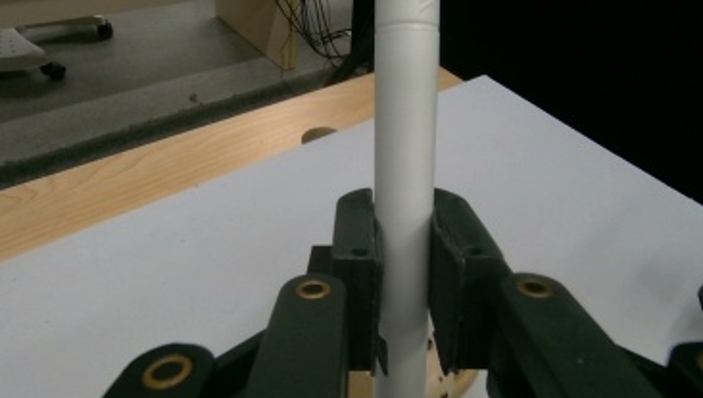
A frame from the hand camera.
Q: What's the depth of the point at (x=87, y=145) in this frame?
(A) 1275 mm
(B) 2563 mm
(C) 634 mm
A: (A) 1275 mm
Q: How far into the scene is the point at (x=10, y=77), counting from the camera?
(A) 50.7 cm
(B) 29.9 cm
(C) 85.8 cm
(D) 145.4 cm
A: (D) 145.4 cm
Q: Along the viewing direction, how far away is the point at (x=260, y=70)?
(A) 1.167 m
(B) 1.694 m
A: (B) 1.694 m
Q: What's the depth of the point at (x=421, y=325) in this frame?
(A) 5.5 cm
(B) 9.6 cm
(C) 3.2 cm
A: (B) 9.6 cm
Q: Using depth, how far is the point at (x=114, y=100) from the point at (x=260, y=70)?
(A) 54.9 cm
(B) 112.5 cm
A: (A) 54.9 cm
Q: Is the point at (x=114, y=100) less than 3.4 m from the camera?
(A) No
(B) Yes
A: (B) Yes
